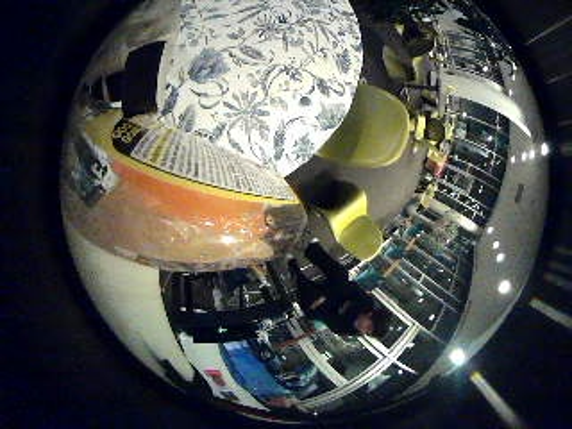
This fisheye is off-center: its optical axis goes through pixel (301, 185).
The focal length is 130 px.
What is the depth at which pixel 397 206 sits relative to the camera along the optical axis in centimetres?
339.8

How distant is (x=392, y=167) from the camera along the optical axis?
2422 mm

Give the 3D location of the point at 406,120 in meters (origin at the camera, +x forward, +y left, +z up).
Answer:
(0.539, -0.513, 0.294)

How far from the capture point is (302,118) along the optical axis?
340mm

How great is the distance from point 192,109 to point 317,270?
286.4cm

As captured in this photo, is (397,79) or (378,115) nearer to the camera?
(378,115)

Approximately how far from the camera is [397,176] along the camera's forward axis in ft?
8.89

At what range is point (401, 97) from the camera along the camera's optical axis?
1.88 m

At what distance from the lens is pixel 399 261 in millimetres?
2905

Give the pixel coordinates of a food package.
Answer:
[177, 224]

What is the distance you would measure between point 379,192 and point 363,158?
7.287 feet

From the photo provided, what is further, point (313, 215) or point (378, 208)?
point (378, 208)

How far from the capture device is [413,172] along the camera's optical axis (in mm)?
3280

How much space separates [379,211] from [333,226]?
2.14 m

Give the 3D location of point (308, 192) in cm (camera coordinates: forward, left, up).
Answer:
(156.6, -4.2, -15.2)

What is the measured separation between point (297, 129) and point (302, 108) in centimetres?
5.9

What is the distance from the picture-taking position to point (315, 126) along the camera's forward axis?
14.46 inches

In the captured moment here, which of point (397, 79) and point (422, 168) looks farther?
point (422, 168)
